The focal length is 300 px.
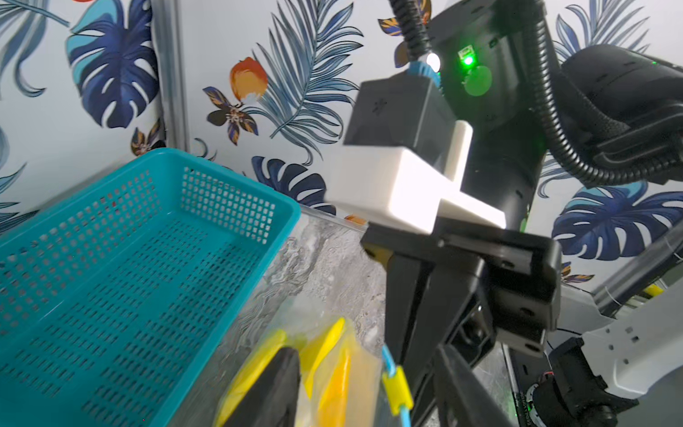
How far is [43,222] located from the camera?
1.273ft

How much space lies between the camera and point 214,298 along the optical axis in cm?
48.0

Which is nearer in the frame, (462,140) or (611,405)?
(462,140)

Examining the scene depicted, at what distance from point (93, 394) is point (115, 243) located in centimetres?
19.3

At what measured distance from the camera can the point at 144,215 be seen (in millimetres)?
519

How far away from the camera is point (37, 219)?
0.386 m

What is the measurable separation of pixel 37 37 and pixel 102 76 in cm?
10.5

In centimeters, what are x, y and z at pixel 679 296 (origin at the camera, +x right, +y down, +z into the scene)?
(36.5, 8.4, 29.8)

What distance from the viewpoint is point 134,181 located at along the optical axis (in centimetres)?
48.4

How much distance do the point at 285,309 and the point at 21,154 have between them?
0.390 m

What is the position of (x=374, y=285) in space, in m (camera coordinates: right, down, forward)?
(0.064, 0.124, 0.565)

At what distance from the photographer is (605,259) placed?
0.623 metres

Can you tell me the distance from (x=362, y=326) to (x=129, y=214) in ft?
1.302

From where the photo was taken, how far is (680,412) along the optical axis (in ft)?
1.705

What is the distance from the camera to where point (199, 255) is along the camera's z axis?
0.523 metres

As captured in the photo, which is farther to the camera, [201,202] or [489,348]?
[201,202]

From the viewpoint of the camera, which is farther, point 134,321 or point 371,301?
point 371,301
